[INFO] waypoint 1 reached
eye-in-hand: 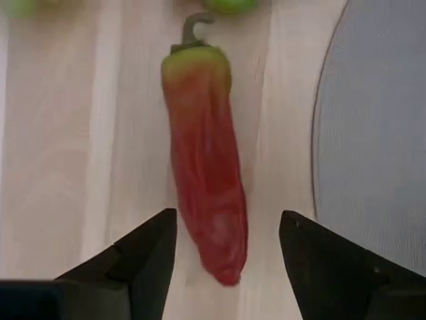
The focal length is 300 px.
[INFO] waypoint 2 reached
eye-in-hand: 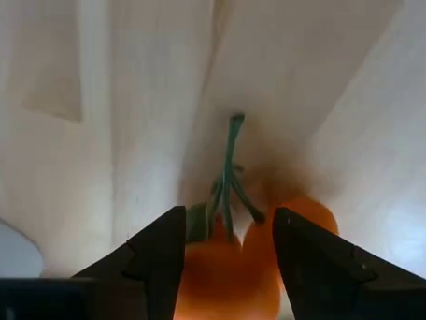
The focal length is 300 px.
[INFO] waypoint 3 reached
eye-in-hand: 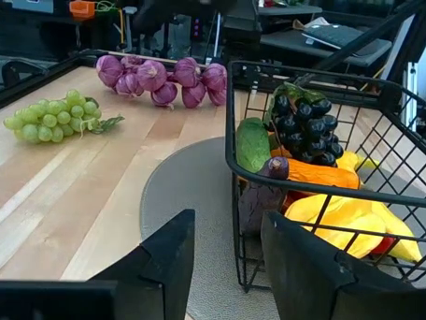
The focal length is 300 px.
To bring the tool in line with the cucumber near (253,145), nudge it right.
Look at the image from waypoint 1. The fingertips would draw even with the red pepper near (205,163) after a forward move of 5 cm.
